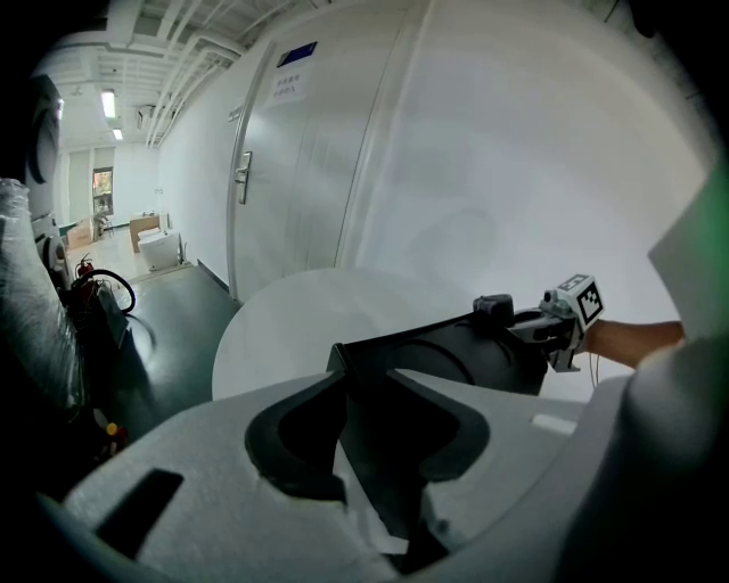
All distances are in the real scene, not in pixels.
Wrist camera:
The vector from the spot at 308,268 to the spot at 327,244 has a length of 182 mm.
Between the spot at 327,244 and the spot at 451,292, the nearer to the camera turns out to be the spot at 451,292.
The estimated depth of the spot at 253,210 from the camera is 923 mm.
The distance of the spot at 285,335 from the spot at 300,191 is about 763 mm.
